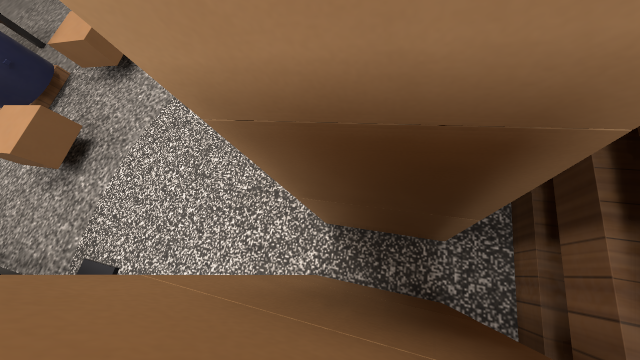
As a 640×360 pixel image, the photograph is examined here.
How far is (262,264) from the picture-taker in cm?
125.3

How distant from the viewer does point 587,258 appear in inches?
24.61

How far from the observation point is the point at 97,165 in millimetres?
1850

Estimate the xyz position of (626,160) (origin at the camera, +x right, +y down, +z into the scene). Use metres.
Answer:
(0.778, -0.050, 0.621)

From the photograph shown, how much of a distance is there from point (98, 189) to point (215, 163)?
95.5cm

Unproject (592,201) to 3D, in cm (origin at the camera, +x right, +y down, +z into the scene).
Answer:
(69.9, 5.5, 62.7)

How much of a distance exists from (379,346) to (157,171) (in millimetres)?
1865

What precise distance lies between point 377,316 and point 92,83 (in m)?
3.115

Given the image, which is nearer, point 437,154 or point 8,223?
point 437,154

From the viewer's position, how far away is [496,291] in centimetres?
97.2

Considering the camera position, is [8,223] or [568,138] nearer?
[568,138]

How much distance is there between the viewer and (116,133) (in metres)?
1.928

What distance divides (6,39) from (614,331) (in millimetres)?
3834

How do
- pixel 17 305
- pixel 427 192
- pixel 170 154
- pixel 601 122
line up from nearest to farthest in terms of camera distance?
pixel 17 305, pixel 601 122, pixel 427 192, pixel 170 154

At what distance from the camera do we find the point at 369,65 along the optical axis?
9.32 inches

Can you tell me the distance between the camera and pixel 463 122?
0.290 metres

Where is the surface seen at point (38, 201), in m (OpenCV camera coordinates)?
(-2.159, 0.165, 1.876)

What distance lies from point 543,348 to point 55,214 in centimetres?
281.9

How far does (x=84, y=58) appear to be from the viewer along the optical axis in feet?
6.654

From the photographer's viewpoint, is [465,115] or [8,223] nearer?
[465,115]

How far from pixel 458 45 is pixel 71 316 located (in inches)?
13.46

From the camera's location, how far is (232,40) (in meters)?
0.240

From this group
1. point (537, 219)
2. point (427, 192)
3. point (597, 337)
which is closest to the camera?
point (427, 192)
